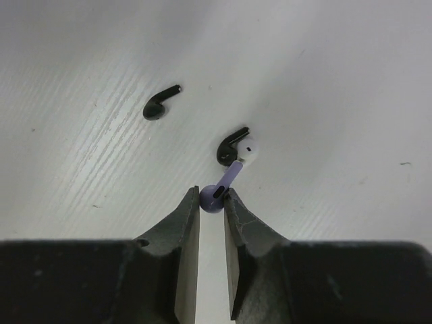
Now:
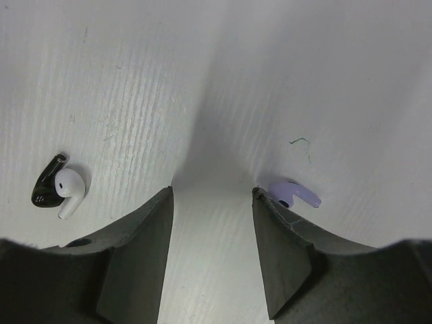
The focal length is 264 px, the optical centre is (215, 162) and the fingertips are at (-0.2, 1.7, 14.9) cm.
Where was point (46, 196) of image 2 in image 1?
[231, 155]
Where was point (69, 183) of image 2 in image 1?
[259, 149]
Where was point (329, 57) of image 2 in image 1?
out of view
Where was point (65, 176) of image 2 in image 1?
[256, 143]
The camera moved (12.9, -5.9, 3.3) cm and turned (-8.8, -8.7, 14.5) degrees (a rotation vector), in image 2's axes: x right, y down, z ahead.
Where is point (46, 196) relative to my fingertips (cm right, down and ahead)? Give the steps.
Match in image 1: (231, 155)
Lens distortion: small
Without the rotation = (231, 155) rotated by (8.8, 8.7, -14.5) degrees = (265, 105)
Shift in x = 265 - 46 = 219 px
Pixels from centre = 265 - 215 = 50 px
Depth = (focal length * move right - pixels from centre * move ahead) / shift = (264 * 12.9 - 50 * 3.3) / 219 = (3405.6 - 165) / 219 = 3240.6 / 219 = 14.8 cm
Right of the camera = (x - centre x) * depth / focal length = (46 - 215) * 14.8 / 264 = -9.5 cm
Down from the camera = (y - centre y) * depth / focal length = (196 - 162) * 14.8 / 264 = 1.9 cm
From the fingertips = (right, down, depth) - fingertips = (-9.5, 1.9, 14.8) - (-0.2, 1.7, 14.9) = (-9.3, 0.2, -0.1) cm
Would closing now pinch that exact spot? no
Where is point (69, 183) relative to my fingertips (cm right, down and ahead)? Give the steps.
Match in image 1: (259, 149)
Lens distortion: small
Without the rotation = (259, 149) rotated by (8.8, 8.7, -14.5) degrees = (292, 90)
Shift in x = 292 - 69 = 223 px
Pixels from centre = 292 - 215 = 77 px
Depth = (focal length * move right - pixels from centre * move ahead) / shift = (264 * 12.9 - 77 * 3.3) / 223 = (3405.6 - 254.1) / 223 = 3151.5 / 223 = 14.1 cm
Right of the camera = (x - centre x) * depth / focal length = (69 - 215) * 14.1 / 264 = -7.8 cm
Down from the camera = (y - centre y) * depth / focal length = (183 - 162) * 14.1 / 264 = 1.1 cm
From the fingertips = (right, down, depth) - fingertips = (-7.8, 1.1, 14.1) - (-0.2, 1.7, 14.9) = (-7.6, -0.6, -0.8) cm
Would closing now pinch that exact spot? no
